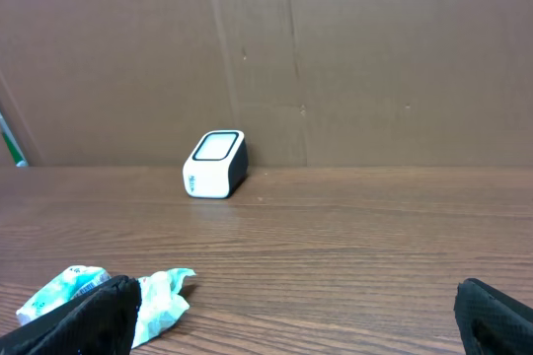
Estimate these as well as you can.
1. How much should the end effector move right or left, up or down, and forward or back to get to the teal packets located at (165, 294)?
left by 5.4 inches, then down by 6.4 inches, then forward by 6.4 inches
